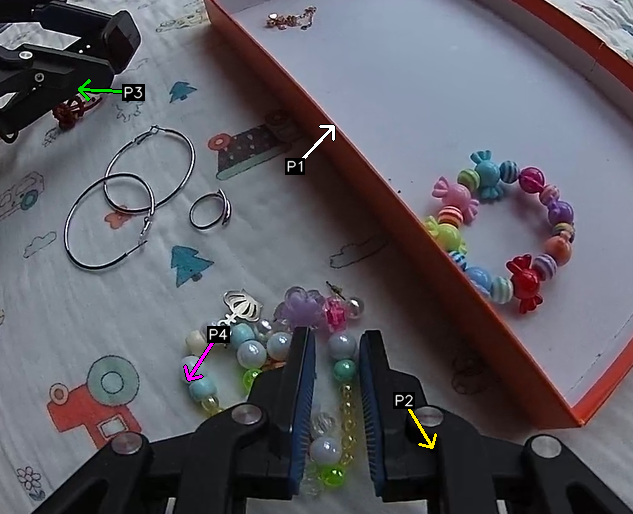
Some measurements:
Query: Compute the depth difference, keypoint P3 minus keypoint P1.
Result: 0.9 inches
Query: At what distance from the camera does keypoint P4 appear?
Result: 5.0 inches
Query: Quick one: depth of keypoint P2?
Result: 2.9 inches
